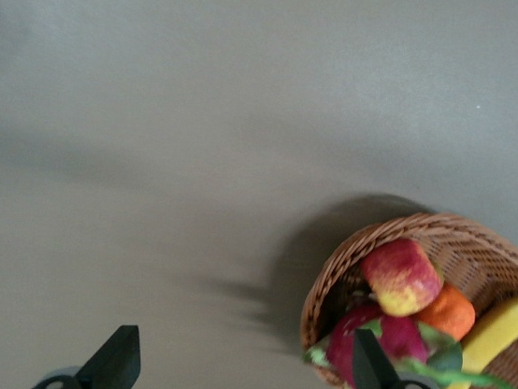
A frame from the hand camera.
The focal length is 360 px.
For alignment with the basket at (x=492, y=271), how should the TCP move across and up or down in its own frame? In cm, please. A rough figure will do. Right: 28 centimeters, down: 3 centimeters
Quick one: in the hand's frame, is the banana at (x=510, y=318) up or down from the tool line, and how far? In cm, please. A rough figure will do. Down: 8 centimeters
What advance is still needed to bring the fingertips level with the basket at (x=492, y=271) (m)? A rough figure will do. About 0.27 meters
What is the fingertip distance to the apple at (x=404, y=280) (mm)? About 207 millimeters
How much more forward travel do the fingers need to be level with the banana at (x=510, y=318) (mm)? About 246 millimeters
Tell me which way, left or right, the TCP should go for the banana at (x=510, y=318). Right
